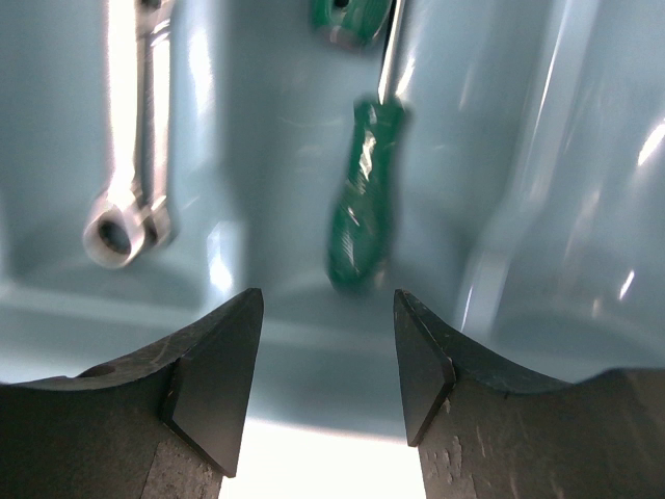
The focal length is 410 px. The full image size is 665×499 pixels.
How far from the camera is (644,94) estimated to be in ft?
0.60

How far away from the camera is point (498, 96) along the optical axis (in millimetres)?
182

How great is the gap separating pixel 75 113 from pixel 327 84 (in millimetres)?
130

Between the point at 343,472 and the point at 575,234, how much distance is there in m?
0.22

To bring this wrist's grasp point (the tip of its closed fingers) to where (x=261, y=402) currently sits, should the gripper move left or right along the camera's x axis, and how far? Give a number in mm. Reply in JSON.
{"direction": "left", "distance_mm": 27}

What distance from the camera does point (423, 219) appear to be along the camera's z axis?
20.1cm

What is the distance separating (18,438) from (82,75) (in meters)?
0.21

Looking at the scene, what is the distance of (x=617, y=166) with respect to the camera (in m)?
0.19

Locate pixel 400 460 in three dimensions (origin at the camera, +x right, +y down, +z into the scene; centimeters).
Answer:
(4.1, 14.7, 28.0)

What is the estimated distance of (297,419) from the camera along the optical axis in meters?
0.17

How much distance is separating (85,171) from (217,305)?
106 millimetres

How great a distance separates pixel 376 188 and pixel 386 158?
0.01m

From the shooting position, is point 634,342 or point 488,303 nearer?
point 488,303

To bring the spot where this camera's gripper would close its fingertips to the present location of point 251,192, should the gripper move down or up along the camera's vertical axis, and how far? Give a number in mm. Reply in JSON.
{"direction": "up", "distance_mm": 45}

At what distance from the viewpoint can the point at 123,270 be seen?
9.00 inches

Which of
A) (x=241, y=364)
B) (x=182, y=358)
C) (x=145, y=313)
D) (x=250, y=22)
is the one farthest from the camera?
(x=145, y=313)

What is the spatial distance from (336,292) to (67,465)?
0.18 metres

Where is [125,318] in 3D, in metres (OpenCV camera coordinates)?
(-0.108, 0.036, 0.202)

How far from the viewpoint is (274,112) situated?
7.56 inches

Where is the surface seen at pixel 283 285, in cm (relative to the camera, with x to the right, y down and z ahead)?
(-3.2, 2.1, 22.2)

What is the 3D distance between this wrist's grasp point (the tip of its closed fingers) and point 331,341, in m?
0.06

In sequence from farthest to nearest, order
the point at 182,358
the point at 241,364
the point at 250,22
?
the point at 250,22 > the point at 241,364 > the point at 182,358

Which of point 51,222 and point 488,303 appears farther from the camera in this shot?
point 51,222

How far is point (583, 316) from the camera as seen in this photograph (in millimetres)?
219

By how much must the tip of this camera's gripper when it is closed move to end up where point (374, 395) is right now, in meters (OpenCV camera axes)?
(0.020, 0.044, 0.024)

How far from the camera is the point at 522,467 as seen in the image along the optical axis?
50 millimetres

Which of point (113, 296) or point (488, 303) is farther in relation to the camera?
point (113, 296)
